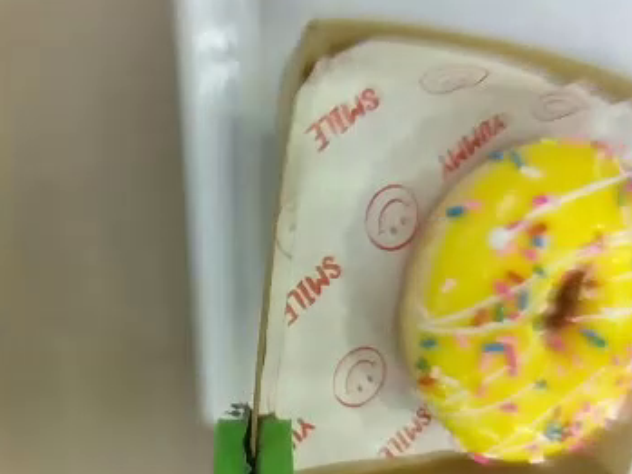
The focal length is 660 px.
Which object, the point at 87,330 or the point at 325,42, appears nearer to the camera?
the point at 325,42

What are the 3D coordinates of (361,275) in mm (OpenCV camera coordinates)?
(12, 10, 166)

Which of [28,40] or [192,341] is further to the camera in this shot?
[192,341]

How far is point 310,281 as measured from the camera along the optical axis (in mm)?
163

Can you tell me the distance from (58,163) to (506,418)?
0.451 ft

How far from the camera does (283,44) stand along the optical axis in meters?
0.169

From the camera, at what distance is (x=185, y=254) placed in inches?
7.30

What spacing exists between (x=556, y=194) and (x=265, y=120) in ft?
0.254

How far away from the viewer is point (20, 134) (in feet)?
0.559

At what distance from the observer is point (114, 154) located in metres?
0.174

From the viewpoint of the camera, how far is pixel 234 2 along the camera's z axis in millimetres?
160

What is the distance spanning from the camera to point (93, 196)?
0.178 m

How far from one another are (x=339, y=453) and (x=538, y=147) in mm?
99

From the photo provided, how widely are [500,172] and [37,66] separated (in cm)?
12.2

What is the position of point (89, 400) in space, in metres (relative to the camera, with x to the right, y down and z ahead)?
(-0.073, 0.053, 0.201)

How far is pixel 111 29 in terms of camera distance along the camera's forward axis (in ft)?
0.533

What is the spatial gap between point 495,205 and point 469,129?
2.6cm

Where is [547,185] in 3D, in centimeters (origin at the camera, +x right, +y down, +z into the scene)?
(5.5, -1.3, 15.0)

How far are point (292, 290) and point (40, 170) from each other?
79mm

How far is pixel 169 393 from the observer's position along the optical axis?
0.662ft
